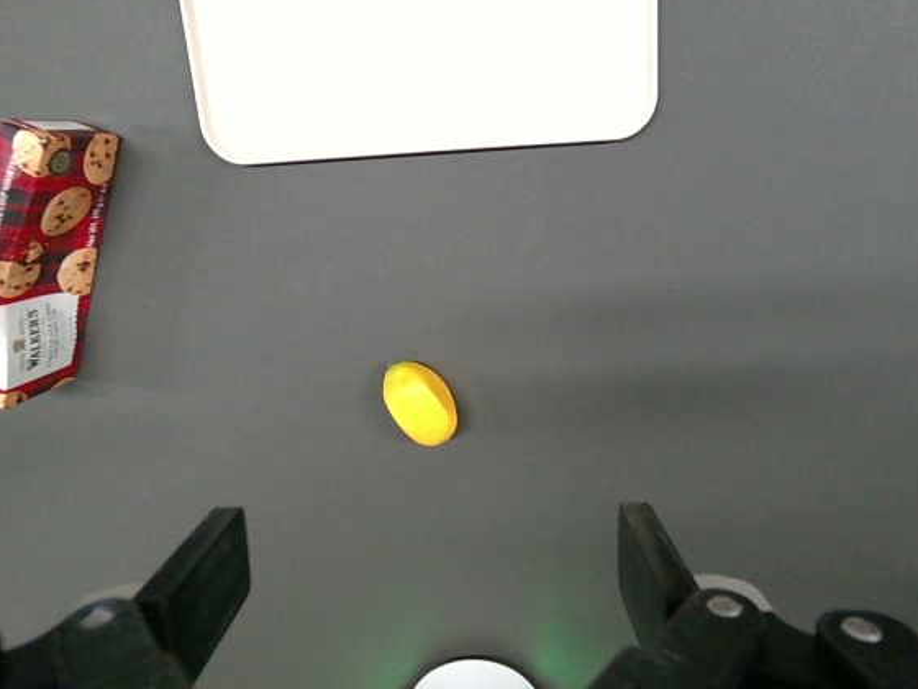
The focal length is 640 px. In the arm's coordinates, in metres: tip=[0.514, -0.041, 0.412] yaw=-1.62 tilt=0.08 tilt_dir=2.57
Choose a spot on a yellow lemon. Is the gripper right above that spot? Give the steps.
Yellow lemon: at (417, 397)
Going straight down, the gripper lands at: (477, 253)
Error right in the image ≈ -0.054 m
Error up in the image ≈ -0.123 m
Image right, in the arm's axes = (cos(yaw), sin(yaw)) = (cos(-1.62), sin(-1.62)) = (-0.049, -0.999)
Image up, in the arm's axes = (-sin(yaw), cos(yaw)) = (0.999, -0.049)
Move = error right × image right + error up × image up = -0.054 × (-0.049, -0.999) + (-0.123) × (0.999, -0.049) = (-0.120, 0.060) m
New position = tip + move = (0.514, -0.041) + (-0.120, 0.060) = (0.394, 0.019) m
Distance to move = √((-0.120)² + 0.060²) = 0.134 m
Lined up (within 0.02 m)? 0.134 ≥ 0.02, so no
